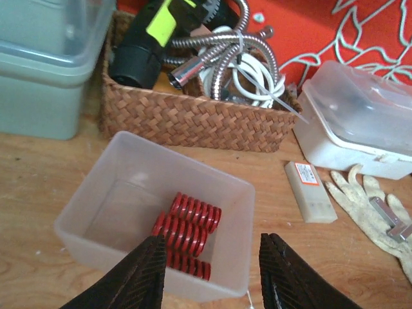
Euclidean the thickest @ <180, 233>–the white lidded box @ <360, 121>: 12.2 inches
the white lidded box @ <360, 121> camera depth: 14.5 inches
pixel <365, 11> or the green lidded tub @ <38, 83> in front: the green lidded tub @ <38, 83>
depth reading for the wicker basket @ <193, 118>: 12.0 inches
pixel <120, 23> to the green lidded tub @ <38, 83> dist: 8.4 inches
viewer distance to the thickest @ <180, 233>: 9.4 inches
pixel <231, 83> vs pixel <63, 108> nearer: pixel <63, 108>
